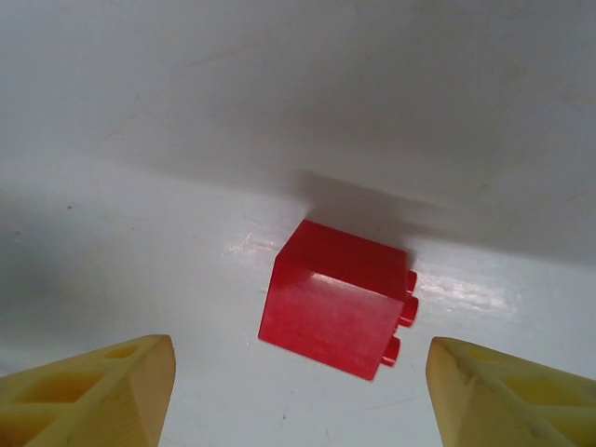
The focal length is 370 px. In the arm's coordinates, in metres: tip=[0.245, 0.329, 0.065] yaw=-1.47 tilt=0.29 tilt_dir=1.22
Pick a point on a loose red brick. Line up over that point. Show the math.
Loose red brick: at (335, 307)
Going straight down, the gripper lands at: (315, 318)
Gap right in the picture ≈ 0.005 m
Gap up in the picture ≈ 0.004 m
Picture right, in the arm's axes = (cos(yaw), sin(yaw)) = (cos(-1.47), sin(-1.47)) = (0.101, -0.995)
Picture up, in the arm's axes = (-sin(yaw), cos(yaw)) = (0.995, 0.101)
Move = gap right · picture right + gap up · picture up = 0.005 · (0.101, -0.995) + 0.004 · (0.995, 0.101) = (0.004, -0.005) m
New position = tip + move = (0.245, 0.329) + (0.004, -0.005) = (0.249, 0.324) m
Length of the move = √(0.004² + (-0.005)²) = 0.006 m
Lined up before moving (within 0.02 m)? 0.006 < 0.02, so yes
